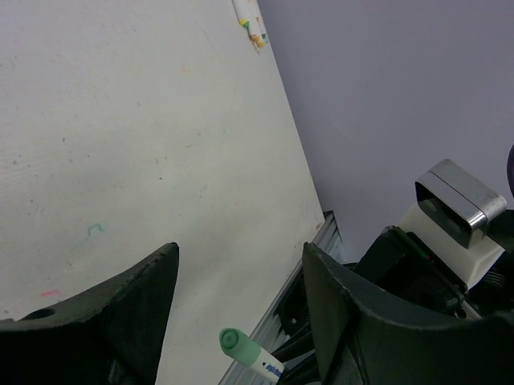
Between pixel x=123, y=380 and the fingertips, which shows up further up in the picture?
the fingertips
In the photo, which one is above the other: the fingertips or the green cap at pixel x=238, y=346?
the fingertips
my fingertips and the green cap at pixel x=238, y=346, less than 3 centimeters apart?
nope
